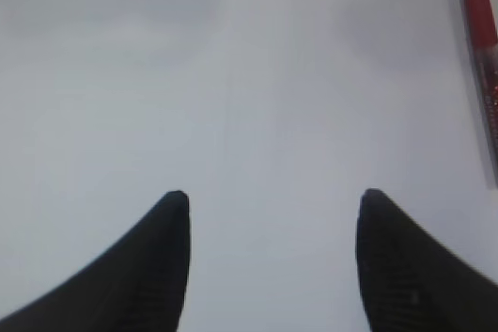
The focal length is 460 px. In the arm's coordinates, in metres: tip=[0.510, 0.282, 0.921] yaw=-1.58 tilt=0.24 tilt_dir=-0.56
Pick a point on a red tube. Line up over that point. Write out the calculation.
Red tube: at (488, 59)
Where the gripper would land: (238, 112)
Offset right in the picture ≈ 0.143 m
Offset up in the picture ≈ 0.030 m
Picture right, in the arm's axes = (cos(yaw), sin(yaw)) = (cos(-1.58), sin(-1.58)) = (-0.009, -1.000)
Picture up, in the arm's axes = (-sin(yaw), cos(yaw)) = (1.000, -0.009)
Move = offset right × picture right + offset up × picture up = 0.143 × (-0.009, -1.000) + 0.030 × (1.000, -0.009) = (0.029, -0.143) m
Target = tip + move = (0.510, 0.282) + (0.029, -0.143) = (0.539, 0.139) m
Length of the move = √(0.029² + (-0.143)²) = 0.146 m
Lined up before the move (within 0.02 m)? 0.146 ≥ 0.02, so no
